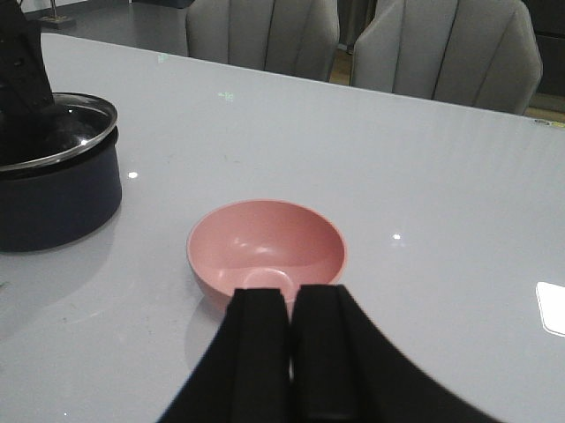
the point at x=289, y=18 camera range: 1321 mm
lens-to-point at x=397, y=70 distance: 1234 mm
farthest of the point at x=409, y=248 and the point at x=327, y=306: the point at x=409, y=248
